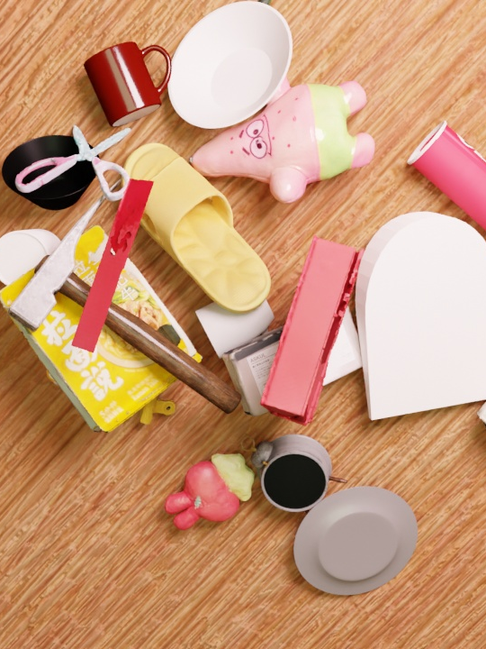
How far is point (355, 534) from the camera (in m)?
1.140
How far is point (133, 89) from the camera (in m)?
1.018
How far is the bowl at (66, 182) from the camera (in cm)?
107.3
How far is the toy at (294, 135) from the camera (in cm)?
105.4
